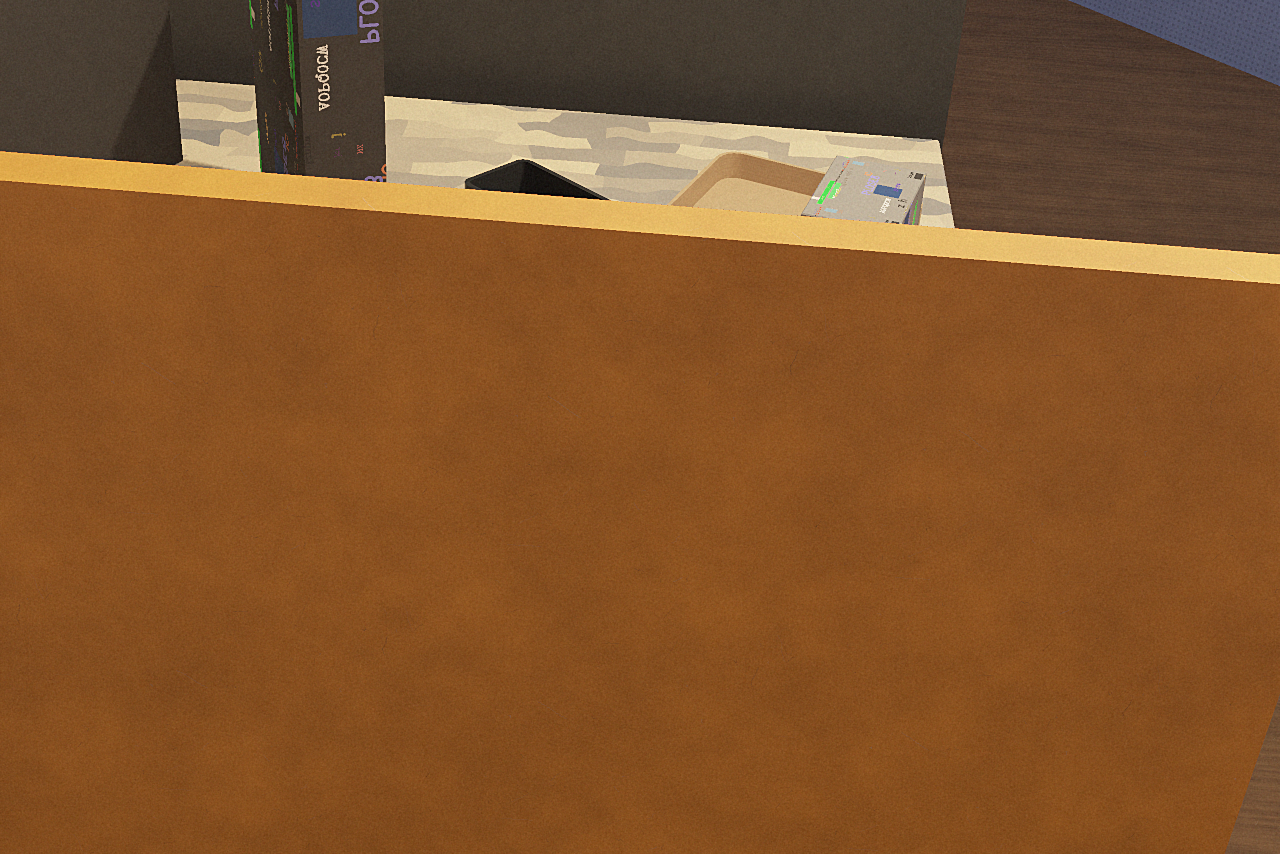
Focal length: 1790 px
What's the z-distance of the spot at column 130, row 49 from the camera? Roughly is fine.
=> The spot at column 130, row 49 appears at a camera distance of 4 ft.
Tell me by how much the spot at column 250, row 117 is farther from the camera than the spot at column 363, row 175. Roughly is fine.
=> The spot at column 250, row 117 sits deeper in the scene than the spot at column 363, row 175, by 1 ft.
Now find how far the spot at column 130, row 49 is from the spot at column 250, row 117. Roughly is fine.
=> The distance of the spot at column 250, row 117 from the spot at column 130, row 49 is about 1 ft.
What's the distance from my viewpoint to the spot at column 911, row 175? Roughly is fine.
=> The z-distance from the camera to the spot at column 911, row 175 is 4 ft.
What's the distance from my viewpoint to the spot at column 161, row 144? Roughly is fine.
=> The camera is separated from the spot at column 161, row 144 by 4 ft.
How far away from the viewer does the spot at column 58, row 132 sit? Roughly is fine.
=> The depth of the spot at column 58, row 132 is 4 ft.
